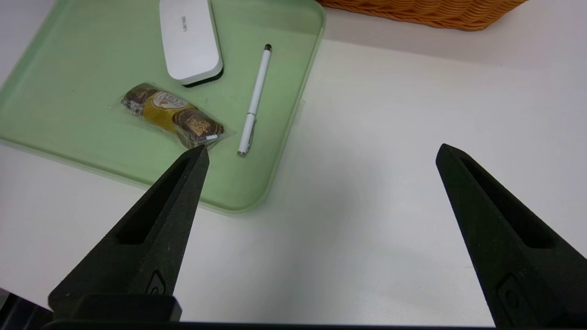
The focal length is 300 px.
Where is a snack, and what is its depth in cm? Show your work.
Location: (172, 114)
Edge pixels: (164, 130), (183, 99)
Span in the image = √((183 - 164)² + (130 - 99)²) = 36 px
Real span ≈ 3.8 cm
Depth = focal length × real span / span in the image = 300 × 3.8 / 36 = 31.7 cm
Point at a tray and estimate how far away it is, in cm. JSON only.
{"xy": [69, 69], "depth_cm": 38.5}
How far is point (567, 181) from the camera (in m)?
0.265
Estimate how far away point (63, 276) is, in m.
0.303
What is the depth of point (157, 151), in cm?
33.0
